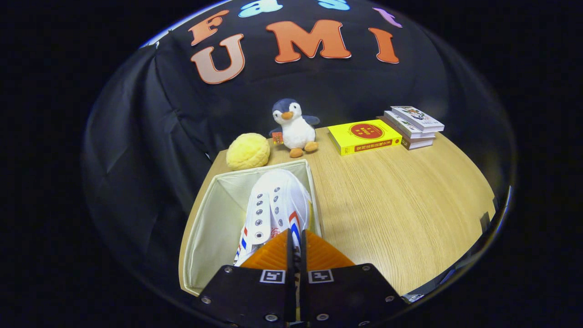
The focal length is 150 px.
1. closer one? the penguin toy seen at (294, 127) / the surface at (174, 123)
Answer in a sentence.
That's the penguin toy seen at (294, 127).
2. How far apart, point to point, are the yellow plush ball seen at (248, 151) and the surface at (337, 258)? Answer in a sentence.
The distance is about 44.5 cm.
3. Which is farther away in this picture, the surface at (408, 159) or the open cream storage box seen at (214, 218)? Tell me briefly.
The surface at (408, 159), I'd say.
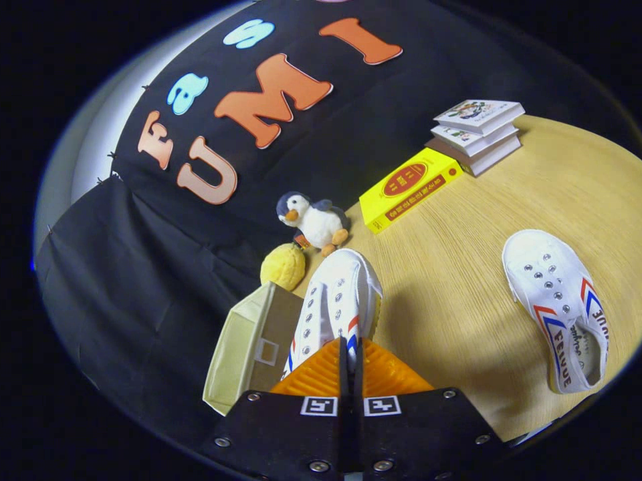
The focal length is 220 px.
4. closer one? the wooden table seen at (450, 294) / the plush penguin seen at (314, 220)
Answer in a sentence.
That's the wooden table.
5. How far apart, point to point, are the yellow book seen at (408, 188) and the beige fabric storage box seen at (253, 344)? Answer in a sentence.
The distance is about 46.0 cm.
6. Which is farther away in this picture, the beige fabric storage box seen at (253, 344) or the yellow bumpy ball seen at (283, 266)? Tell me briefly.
The yellow bumpy ball, I'd say.
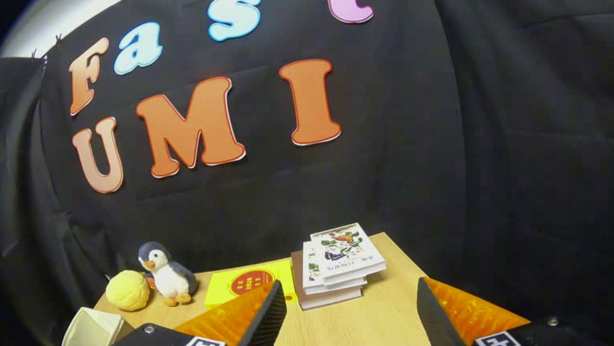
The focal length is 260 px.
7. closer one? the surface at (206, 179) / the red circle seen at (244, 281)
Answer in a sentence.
That's the red circle seen at (244, 281).
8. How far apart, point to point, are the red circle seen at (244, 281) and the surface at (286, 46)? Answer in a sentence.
The distance is about 82.8 cm.
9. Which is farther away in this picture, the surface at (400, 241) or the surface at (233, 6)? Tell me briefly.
The surface at (400, 241), I'd say.
